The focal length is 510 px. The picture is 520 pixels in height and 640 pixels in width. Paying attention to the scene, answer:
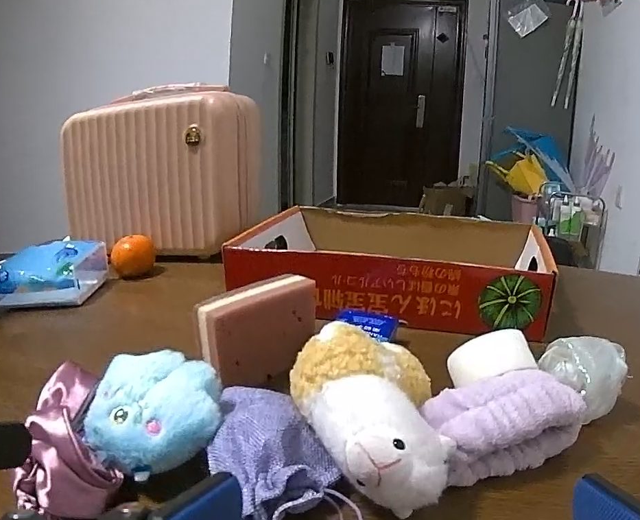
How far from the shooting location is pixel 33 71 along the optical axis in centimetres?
316.7

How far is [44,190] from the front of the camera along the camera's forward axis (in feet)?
11.13

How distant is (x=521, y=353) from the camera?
315 mm

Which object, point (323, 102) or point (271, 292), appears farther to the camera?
point (323, 102)

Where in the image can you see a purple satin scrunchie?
(57, 465)

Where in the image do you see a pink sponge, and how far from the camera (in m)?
(257, 325), 0.376 m

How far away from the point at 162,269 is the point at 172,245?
0.04 metres

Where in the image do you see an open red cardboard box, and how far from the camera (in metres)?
[392,291], 0.474 metres

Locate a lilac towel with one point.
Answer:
(505, 418)

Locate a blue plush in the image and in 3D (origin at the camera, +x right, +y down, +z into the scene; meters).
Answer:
[151, 407], at (-0.100, 0.081, 0.277)

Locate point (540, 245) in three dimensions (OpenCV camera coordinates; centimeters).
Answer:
(24.6, -2.2, 54.0)

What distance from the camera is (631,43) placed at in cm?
161.4

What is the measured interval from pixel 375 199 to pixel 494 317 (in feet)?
15.31

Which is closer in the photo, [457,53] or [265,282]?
[265,282]

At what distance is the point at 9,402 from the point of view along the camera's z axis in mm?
373

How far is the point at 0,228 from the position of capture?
362.9 cm

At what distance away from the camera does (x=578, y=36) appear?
2581mm

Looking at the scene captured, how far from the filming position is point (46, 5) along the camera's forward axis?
118.44 inches

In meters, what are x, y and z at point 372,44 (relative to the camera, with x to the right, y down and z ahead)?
(0.428, -2.105, 4.647)

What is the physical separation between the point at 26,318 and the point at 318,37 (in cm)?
412.8

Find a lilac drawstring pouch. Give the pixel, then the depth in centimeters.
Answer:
(271, 459), 24.7 centimeters

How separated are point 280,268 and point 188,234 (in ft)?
0.85

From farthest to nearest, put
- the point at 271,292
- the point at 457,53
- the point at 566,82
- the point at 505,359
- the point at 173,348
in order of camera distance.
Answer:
the point at 457,53
the point at 566,82
the point at 173,348
the point at 271,292
the point at 505,359
